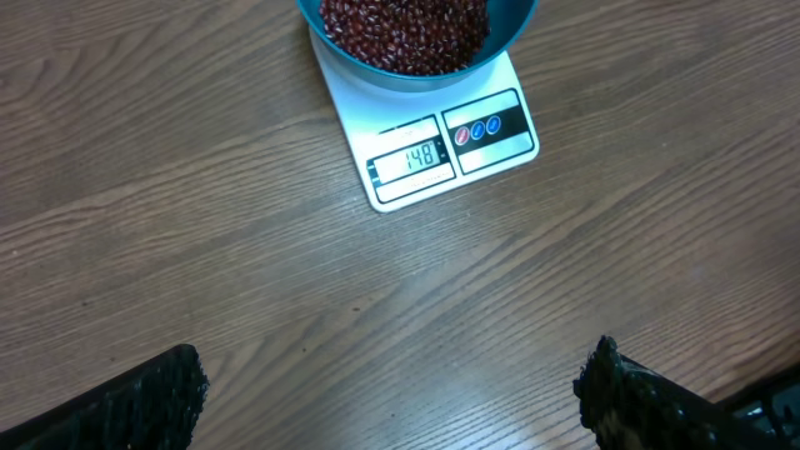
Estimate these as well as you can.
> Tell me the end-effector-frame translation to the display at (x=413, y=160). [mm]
right 10 / down 27 / forward 253
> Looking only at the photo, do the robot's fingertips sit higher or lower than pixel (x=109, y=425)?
higher
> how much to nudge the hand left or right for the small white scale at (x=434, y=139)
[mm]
right 27
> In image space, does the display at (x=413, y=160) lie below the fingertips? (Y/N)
N
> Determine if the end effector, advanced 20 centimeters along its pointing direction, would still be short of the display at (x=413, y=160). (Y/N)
Y
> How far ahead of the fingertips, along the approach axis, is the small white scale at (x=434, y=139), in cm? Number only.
26.2
